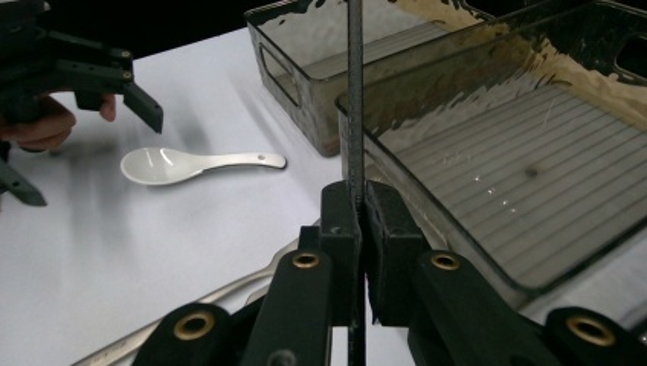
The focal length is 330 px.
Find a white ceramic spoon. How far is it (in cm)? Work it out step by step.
Position in the image: (153, 165)
Opposite edges: (121, 166), (286, 166)
Span in pixels = 286 - 121 = 165 px
Actual span ≈ 13.6 cm
Depth = focal length · actual span / span in pixels = 330 · 13.6 / 165 = 27.2 cm
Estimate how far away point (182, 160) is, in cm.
28.9
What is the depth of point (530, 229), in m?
0.225
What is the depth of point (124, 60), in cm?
27.1
